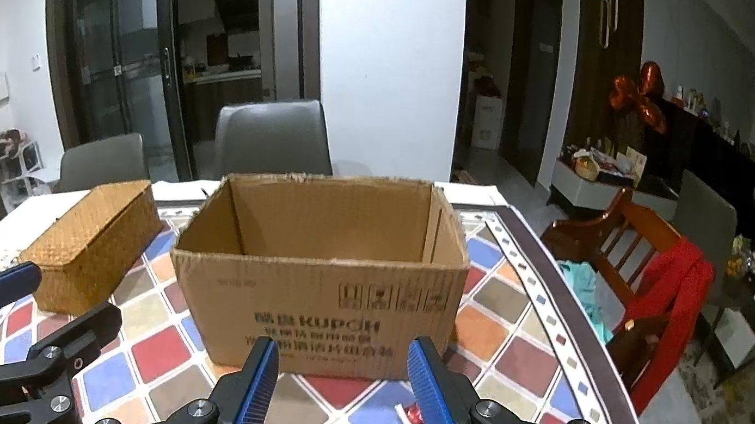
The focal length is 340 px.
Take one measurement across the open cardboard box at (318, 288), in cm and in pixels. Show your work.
Physical size: about 20.5 cm
Edge pixels: (314, 375), (324, 175)
Apparent size = sqrt((324 - 314)^2 + (375 - 175)^2) = 200 px
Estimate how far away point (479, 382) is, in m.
0.310
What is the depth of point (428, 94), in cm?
127.7
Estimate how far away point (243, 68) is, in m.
3.122
